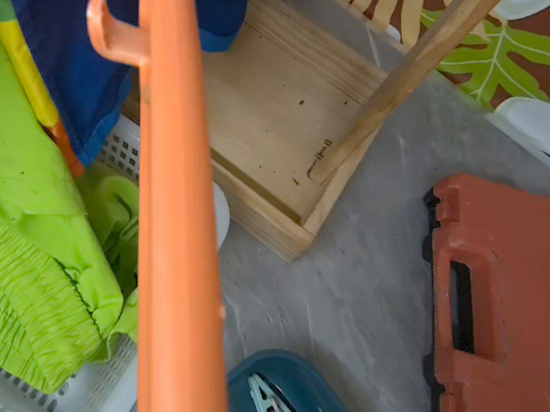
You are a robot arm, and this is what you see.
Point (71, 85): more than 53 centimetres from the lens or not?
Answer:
no
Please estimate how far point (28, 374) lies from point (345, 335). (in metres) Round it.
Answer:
0.31 metres
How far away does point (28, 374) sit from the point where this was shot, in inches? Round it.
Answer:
13 inches
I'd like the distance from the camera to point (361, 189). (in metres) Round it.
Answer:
0.57 metres
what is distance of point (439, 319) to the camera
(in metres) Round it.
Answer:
0.50 metres
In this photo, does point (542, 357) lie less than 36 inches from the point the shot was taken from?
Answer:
yes
